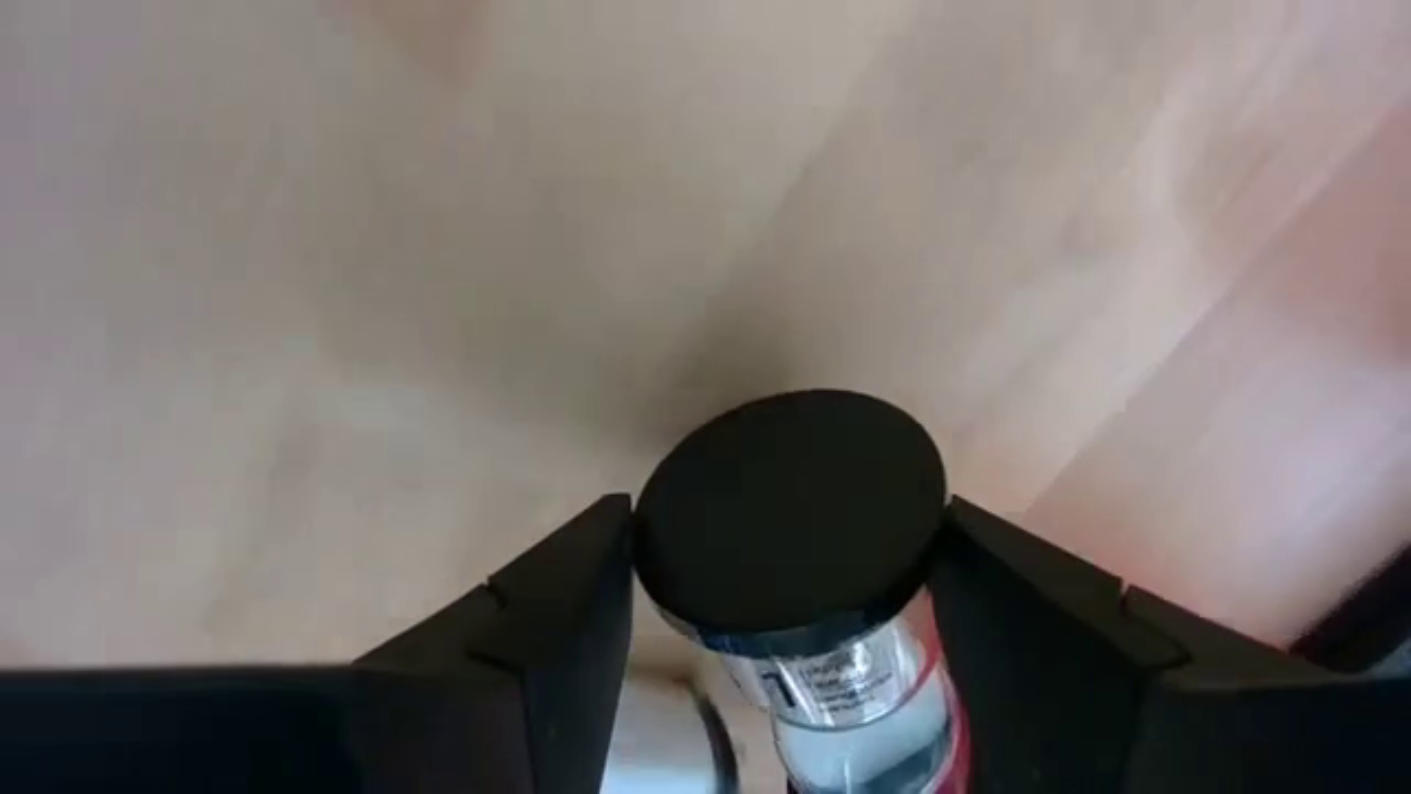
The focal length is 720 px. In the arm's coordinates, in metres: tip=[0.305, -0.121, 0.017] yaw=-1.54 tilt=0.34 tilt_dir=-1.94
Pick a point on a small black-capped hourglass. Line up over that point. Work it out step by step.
Small black-capped hourglass: at (792, 519)
Going straight down, the gripper lands at: (780, 521)
Offset right in the image: about -0.002 m
Offset up in the image: about 0.006 m
Image right, in the arm's axes = (cos(yaw), sin(yaw)) = (cos(-1.54), sin(-1.54)) = (0.031, -1.000)
Image up, in the arm's axes = (-sin(yaw), cos(yaw)) = (1.000, 0.031)
Move = offset right * image right + offset up * image up = -0.002 * (0.031, -1.000) + 0.006 * (1.000, 0.031) = (0.006, 0.002) m
Target = tip + move = (0.305, -0.121) + (0.006, 0.002) = (0.311, -0.119) m
Distance to move = sqrt(0.006^2 + 0.002^2) = 0.006 m
Lined up before the move (within 0.02 m)? 0.006 < 0.02, so yes
